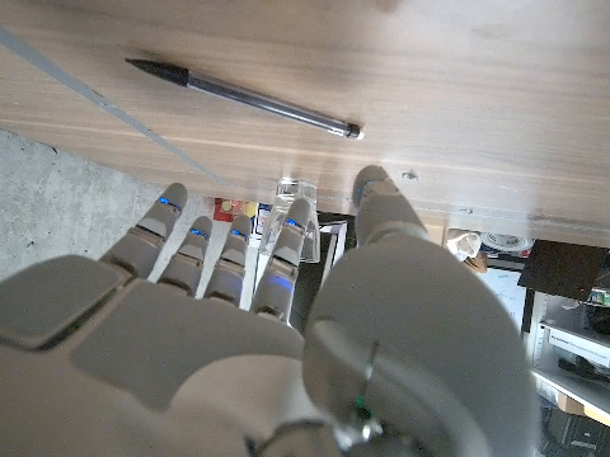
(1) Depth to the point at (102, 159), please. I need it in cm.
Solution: Roughly 42.5 centimeters.
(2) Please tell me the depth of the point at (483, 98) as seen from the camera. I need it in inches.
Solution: Roughly 6.2 inches from the viewpoint.
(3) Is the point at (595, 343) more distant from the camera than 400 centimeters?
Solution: Nope
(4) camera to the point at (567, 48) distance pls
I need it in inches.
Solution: About 4.7 inches.
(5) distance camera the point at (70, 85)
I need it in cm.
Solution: Depth: 18.0 centimeters.
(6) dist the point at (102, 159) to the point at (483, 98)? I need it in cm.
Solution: My estimate is 50.1 centimeters.
